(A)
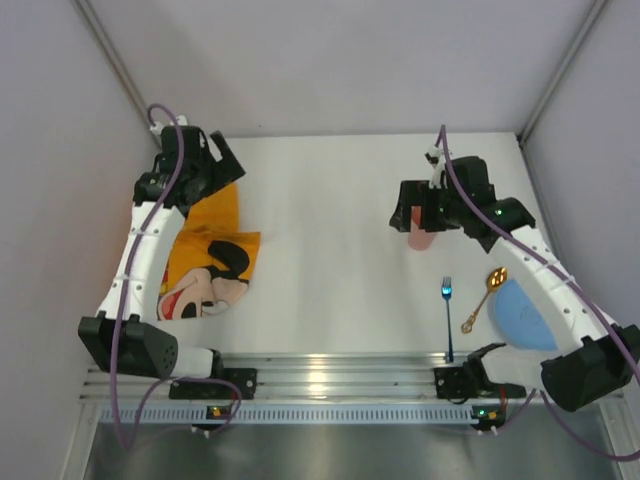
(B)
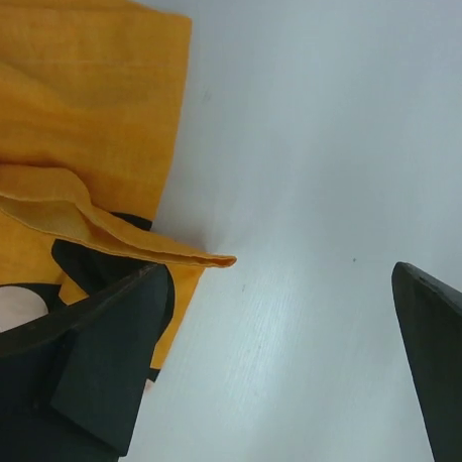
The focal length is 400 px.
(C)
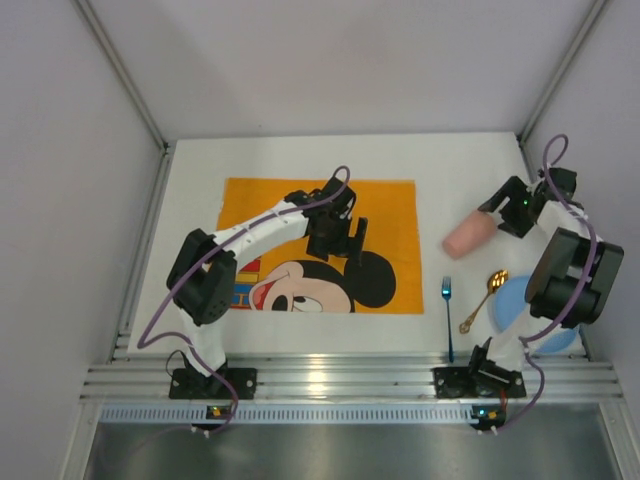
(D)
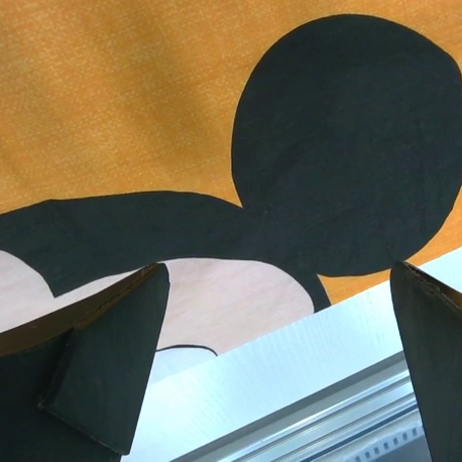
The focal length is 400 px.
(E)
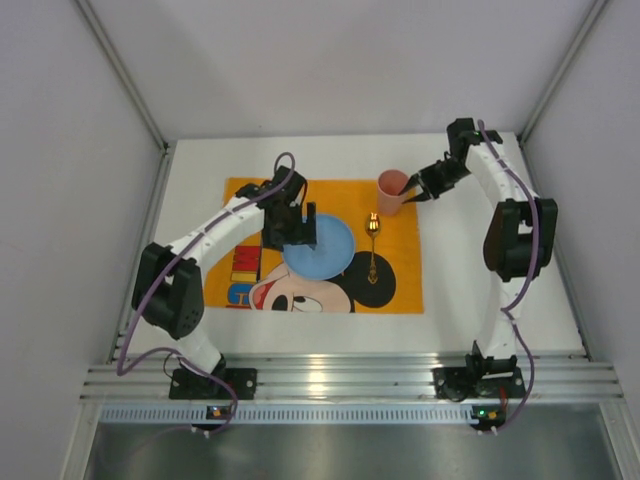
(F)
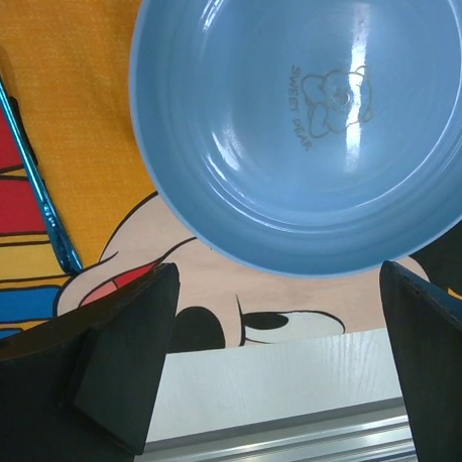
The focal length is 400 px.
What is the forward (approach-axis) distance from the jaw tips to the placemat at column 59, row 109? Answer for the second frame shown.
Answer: 19.7 cm
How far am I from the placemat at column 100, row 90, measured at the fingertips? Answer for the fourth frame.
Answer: 10.1 cm
